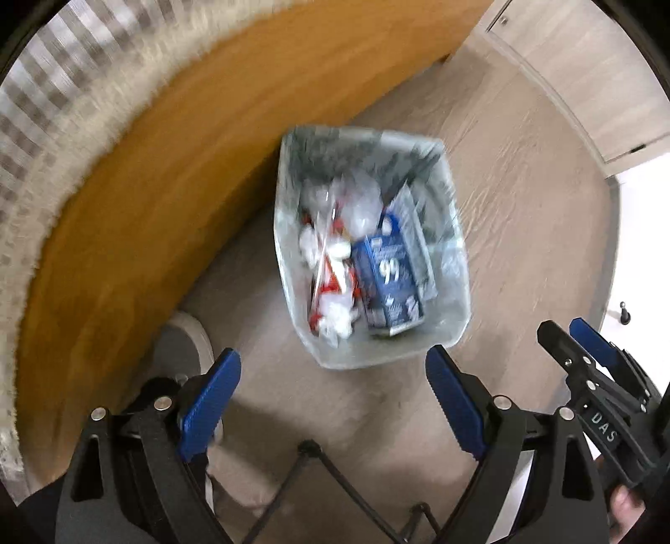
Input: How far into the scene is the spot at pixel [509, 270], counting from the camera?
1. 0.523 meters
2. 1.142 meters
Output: 1
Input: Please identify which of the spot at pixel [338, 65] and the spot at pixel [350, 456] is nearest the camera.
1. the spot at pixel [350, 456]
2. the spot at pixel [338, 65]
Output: 2
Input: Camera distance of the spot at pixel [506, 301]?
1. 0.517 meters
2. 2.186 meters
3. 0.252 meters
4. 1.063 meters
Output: 1
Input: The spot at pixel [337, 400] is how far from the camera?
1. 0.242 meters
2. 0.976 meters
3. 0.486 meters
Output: 3
